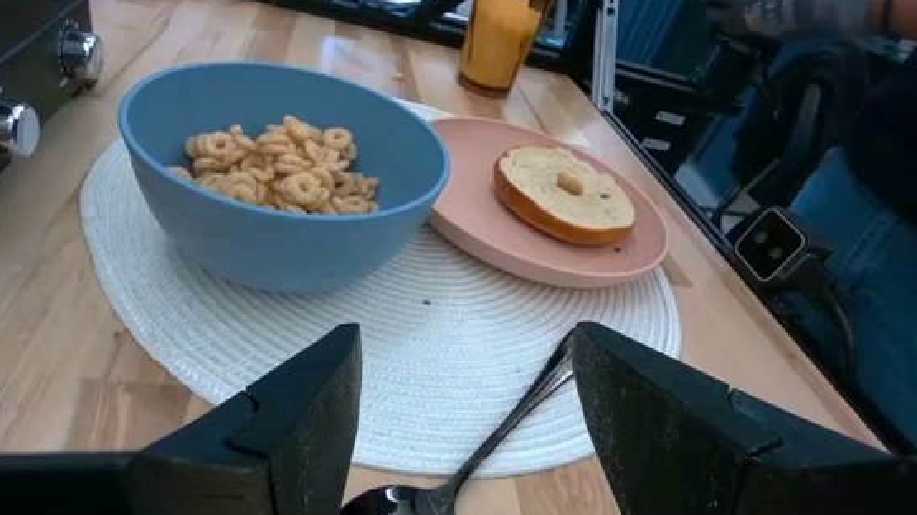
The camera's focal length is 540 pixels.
distance from fingertips to the metal spoon at x=448, y=489 - 4.7 in
the small blue bowl at x=283, y=175 left/right from fingers - left 3.2 in
remaining TCP advance to the small blue bowl at x=283, y=175 - 6.9 in
